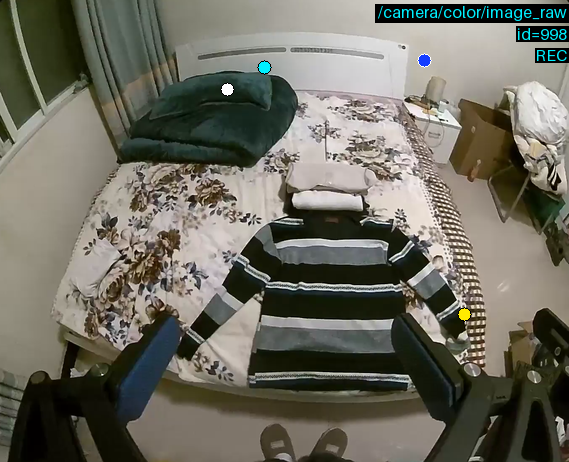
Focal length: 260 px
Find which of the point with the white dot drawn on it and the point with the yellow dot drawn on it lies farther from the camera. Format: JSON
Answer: {"estimate": "point with the white dot drawn on it"}
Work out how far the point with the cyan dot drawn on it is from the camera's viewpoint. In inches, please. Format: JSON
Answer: {"estimate_in": 62.3}
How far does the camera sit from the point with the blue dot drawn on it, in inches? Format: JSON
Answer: {"estimate_in": 54.8}
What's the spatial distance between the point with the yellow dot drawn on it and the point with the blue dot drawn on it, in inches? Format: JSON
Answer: {"estimate_in": 70.3}
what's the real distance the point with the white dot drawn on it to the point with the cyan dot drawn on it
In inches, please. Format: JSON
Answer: {"estimate_in": 25.2}
